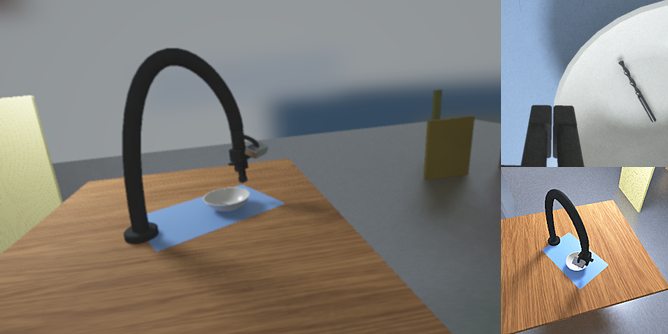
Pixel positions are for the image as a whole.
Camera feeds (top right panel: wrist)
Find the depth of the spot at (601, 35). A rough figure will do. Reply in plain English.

The estimated depth of the spot at (601, 35) from the camera is 5 inches.

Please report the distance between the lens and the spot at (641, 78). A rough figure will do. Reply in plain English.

The distance from the camera to the spot at (641, 78) is 7 inches.

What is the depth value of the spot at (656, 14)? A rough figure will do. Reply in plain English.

Measured from the camera, the spot at (656, 14) is 5 inches away.

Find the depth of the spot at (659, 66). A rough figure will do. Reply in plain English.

From the viewpoint of this photo, the spot at (659, 66) is 7 inches away.

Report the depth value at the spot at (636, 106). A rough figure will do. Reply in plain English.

The distance from the camera to the spot at (636, 106) is 7 inches.

